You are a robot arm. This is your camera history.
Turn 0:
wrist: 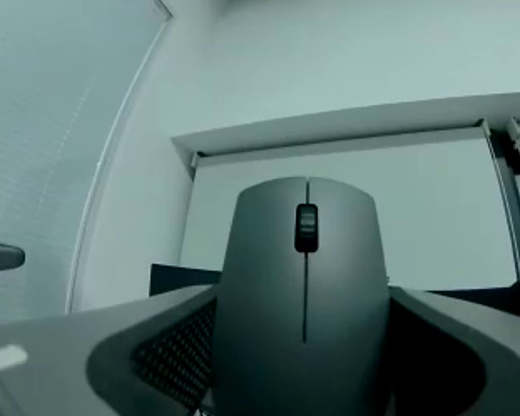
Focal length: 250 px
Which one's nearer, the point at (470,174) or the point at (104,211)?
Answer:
The point at (470,174)
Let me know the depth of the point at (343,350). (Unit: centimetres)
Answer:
9.1 cm
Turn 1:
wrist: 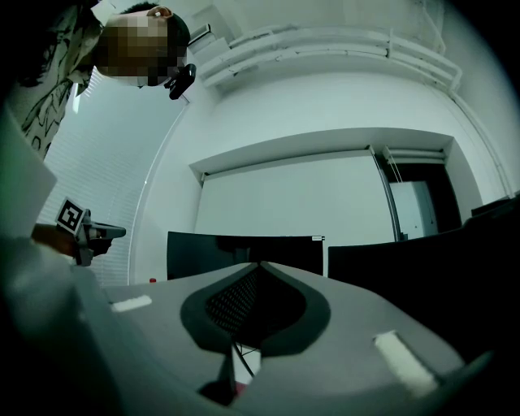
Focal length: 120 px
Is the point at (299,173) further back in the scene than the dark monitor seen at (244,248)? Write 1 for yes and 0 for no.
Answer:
1
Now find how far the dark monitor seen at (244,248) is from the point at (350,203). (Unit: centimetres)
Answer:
57.1 cm
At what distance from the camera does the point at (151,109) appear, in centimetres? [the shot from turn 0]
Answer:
101.0 cm
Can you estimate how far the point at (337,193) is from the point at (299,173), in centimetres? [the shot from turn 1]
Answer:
24.8 cm
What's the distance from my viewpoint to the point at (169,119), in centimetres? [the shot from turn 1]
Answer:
71.9 cm
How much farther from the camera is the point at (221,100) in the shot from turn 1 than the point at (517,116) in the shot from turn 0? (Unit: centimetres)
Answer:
60.9 cm
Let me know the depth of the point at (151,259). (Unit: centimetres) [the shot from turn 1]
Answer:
56.1 cm
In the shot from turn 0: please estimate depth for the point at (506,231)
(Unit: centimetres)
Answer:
58.6 cm
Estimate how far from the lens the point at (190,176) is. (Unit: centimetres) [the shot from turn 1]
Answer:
91.6 cm
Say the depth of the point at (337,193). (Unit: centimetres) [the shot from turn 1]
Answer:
59.1 cm
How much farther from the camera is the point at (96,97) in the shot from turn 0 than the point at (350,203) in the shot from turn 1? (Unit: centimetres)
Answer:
26.0 cm
